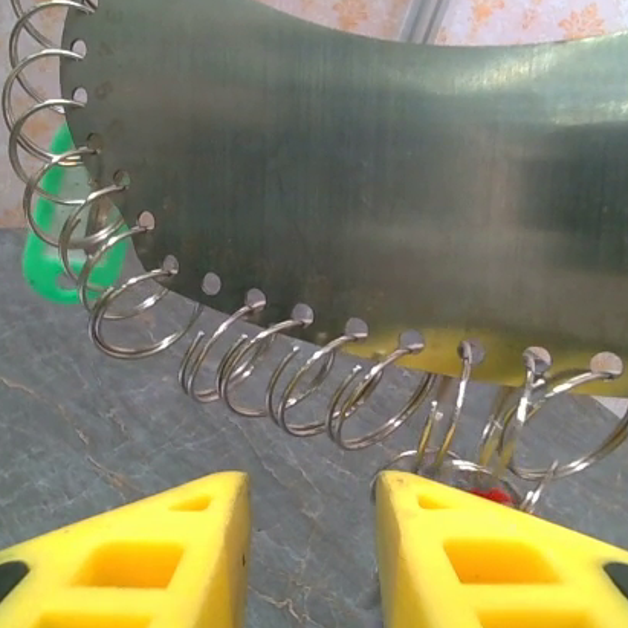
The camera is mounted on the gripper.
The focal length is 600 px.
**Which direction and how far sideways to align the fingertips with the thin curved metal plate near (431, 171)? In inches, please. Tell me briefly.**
Something like 0.7in to the right.

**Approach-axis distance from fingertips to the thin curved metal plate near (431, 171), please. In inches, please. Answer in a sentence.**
The thin curved metal plate near (431, 171) is 0.9in ahead.

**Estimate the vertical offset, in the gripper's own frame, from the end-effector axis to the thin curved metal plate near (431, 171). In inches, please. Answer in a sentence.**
The up/down move of the end effector in its own frame that lines it up with the thin curved metal plate near (431, 171) is 1.8in up.

